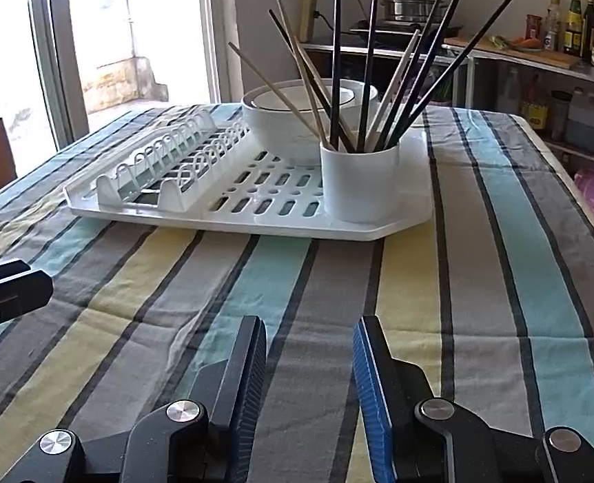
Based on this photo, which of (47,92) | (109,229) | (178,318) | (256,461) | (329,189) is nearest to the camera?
(256,461)

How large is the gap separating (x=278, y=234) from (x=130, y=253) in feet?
0.43

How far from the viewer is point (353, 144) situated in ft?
1.21

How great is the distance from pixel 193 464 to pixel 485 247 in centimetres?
31.6

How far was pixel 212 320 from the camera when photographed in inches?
10.96

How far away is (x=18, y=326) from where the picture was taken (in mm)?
274

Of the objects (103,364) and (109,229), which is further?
(109,229)

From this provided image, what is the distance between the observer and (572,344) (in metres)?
0.23

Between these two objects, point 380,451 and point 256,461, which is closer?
point 380,451

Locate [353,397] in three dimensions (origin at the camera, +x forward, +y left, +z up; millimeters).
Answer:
(222, -30, -86)

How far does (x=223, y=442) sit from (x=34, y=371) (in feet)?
0.77

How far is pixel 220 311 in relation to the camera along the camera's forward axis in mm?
287

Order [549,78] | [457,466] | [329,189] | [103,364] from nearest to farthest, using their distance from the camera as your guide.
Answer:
[457,466] < [103,364] < [329,189] < [549,78]

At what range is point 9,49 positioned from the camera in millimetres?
1006

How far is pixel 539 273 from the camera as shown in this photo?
0.29 m

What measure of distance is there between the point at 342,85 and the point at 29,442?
0.49 metres

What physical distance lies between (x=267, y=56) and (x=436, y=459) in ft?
5.53

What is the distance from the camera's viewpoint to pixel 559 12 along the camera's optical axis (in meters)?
1.22

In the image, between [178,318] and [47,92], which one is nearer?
[178,318]

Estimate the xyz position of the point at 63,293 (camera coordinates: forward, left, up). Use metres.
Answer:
(0.306, 0.190, -0.043)

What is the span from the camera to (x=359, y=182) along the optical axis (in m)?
0.34

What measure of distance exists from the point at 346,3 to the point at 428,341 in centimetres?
187.5

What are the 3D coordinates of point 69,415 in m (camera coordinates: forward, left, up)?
(0.210, 0.134, -0.104)
